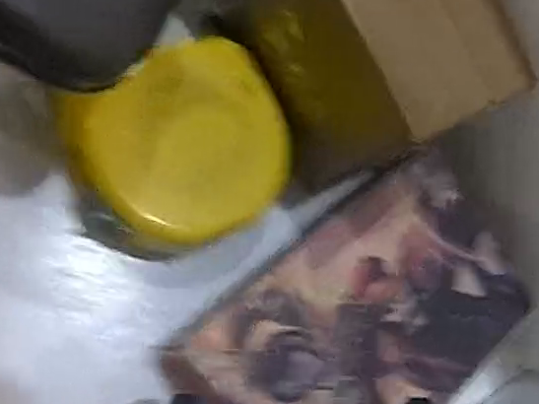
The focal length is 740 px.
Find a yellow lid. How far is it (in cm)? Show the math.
Location: (182, 148)
Opposite edges: (92, 189), (276, 100)
Size in pixels = sqrt((276 - 92)^2 + (189 - 100)^2) = 204 px
True size: about 5.1 cm
Depth = focal length * true size / size in pixels = 740 * 5.1 / 204 = 18.5 cm
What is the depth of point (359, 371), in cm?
18.1
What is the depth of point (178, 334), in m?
0.188
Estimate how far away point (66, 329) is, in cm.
17.6
